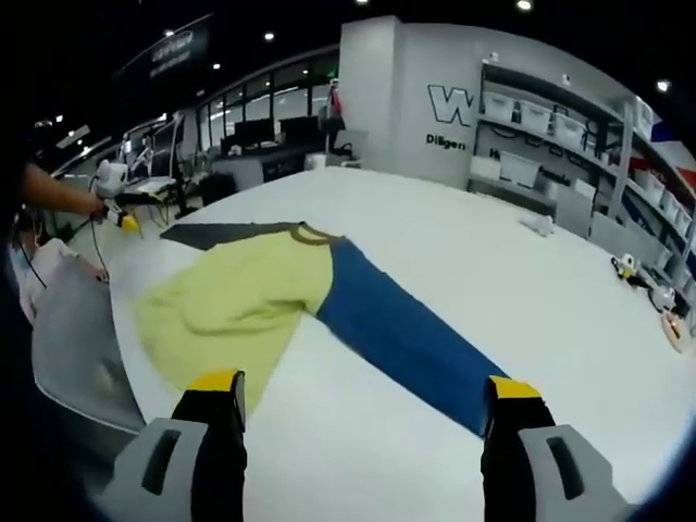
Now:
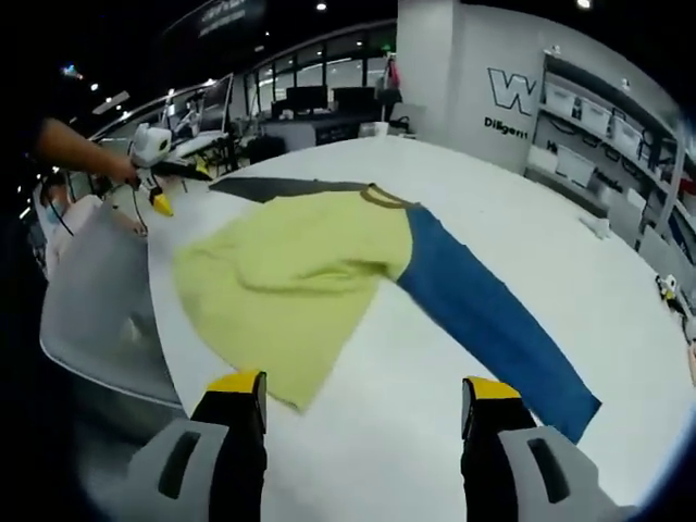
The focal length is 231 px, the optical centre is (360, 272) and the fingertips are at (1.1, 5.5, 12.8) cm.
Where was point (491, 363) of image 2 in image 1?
[406, 380]
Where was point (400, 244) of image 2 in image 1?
[321, 279]
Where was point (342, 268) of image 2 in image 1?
[266, 308]
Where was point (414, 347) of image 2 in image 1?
[332, 372]
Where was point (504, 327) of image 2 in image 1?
[422, 345]
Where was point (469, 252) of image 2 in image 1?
[388, 279]
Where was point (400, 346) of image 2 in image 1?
[319, 372]
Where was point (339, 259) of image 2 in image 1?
[266, 299]
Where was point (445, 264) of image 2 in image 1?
[362, 294]
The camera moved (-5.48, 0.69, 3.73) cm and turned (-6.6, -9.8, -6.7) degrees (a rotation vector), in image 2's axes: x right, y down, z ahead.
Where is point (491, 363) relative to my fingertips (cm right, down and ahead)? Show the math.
In image 1: (406, 380)
Lens distortion: too large to triangulate
Depth by eye ≈ 19.4 cm
Right of the camera ≈ 13.3 cm
Down from the camera ≈ 9.3 cm
From the fingertips = (right, down, depth) − fingertips = (13.3, 9.3, 19.4) − (1.1, 5.5, 12.8) = (12.2, 3.8, 6.6) cm
Would the fingertips close on that exact spot? no
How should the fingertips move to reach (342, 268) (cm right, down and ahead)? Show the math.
In image 1: (266, 308)
Lens distortion: too large to triangulate
Depth by eye ≈ 28.1 cm
Right of the camera = (x − centre x) × depth / focal length = (342 − 360) × 28.1 / 231 = -2.2 cm
Down from the camera = (y − centre y) × depth / focal length = (268 − 272) × 28.1 / 231 = -0.5 cm
From the fingertips = (right, down, depth) − fingertips = (-2.2, -0.5, 28.1) − (1.1, 5.5, 12.8) = (-3.3, -6.0, 15.3) cm
Would the fingertips close on that exact spot? no
